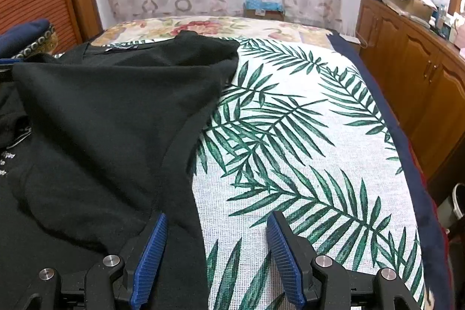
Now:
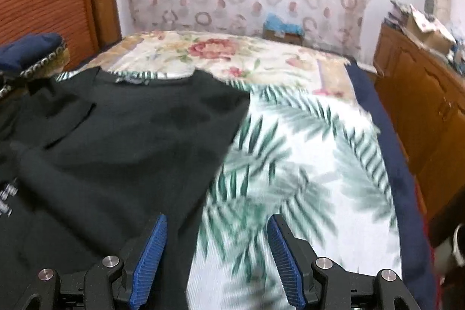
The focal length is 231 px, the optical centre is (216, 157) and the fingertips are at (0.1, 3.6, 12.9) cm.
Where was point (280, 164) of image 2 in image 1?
[269, 95]
